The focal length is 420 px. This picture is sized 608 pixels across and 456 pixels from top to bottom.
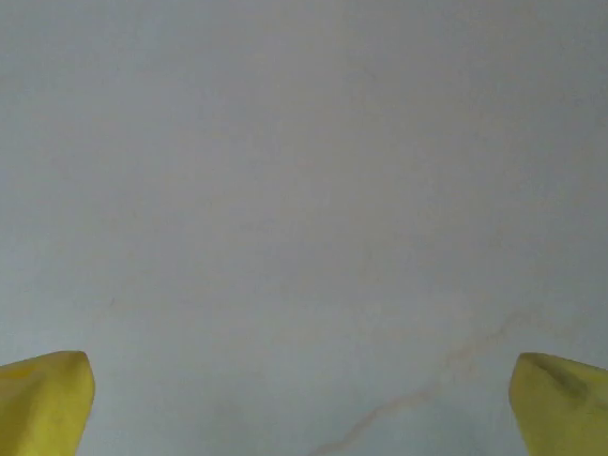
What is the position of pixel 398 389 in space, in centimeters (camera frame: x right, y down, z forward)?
(3.3, 5.6, 14.7)

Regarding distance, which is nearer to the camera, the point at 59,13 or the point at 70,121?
the point at 70,121

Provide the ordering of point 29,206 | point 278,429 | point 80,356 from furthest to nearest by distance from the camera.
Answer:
point 29,206 → point 278,429 → point 80,356

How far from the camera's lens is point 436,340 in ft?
0.50

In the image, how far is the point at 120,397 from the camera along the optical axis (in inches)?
5.97

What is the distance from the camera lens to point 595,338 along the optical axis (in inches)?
5.86

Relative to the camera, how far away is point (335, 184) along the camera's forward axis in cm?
18.2

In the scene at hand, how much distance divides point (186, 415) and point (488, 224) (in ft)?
0.45

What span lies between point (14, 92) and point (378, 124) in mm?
193

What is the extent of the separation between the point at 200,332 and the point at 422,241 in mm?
93

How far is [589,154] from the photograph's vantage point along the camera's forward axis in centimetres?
17.9

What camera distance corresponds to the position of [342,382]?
14.9 cm

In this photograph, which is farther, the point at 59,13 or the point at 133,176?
the point at 59,13

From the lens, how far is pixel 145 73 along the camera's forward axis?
0.716ft

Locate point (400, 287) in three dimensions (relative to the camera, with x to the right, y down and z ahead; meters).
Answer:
(0.037, 0.023, 0.161)

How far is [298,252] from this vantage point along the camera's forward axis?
170 millimetres

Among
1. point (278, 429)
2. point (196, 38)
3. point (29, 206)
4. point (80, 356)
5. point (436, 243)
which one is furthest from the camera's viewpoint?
point (196, 38)

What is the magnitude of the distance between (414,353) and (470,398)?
0.90 inches

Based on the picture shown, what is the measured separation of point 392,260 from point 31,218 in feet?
0.53

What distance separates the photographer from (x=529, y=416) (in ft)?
0.29

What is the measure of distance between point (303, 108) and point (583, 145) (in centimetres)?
12.4

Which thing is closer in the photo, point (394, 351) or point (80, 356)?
point (80, 356)

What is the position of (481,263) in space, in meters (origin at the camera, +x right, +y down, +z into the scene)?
(0.068, 0.014, 0.163)
